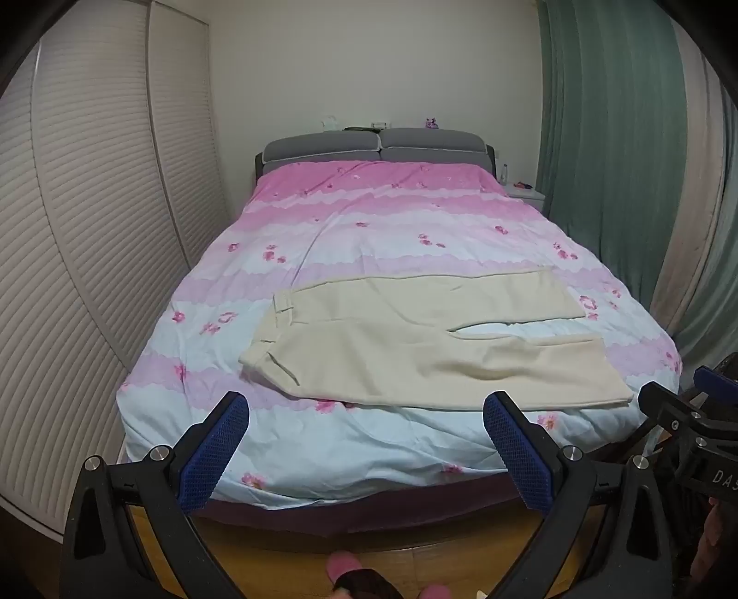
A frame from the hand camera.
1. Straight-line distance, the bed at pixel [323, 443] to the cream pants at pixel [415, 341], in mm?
309 millimeters.
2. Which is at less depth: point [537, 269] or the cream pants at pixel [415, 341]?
The cream pants at pixel [415, 341].
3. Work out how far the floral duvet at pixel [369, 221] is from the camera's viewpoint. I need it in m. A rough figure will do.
1.11 meters.
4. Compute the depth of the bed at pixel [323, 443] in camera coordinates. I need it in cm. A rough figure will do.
47 centimeters.
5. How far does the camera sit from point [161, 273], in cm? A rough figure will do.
134 centimeters.
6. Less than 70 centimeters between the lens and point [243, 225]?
Nope.
